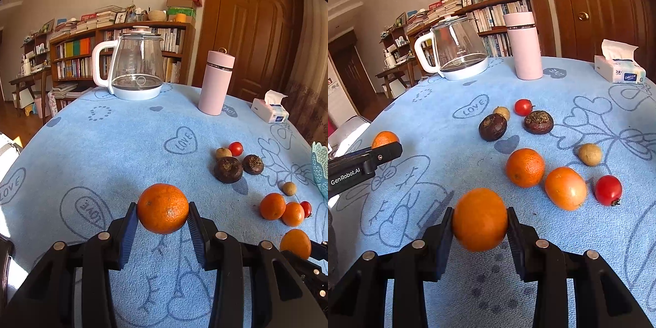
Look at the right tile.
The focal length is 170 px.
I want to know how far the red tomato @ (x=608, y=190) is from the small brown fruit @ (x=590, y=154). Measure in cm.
4.7 centimeters
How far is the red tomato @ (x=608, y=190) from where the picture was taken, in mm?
128 millimeters
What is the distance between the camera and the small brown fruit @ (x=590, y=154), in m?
0.161 meters
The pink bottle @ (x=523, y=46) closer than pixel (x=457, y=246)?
no
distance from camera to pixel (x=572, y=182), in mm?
131 millimeters
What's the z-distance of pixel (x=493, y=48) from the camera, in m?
1.177 meters
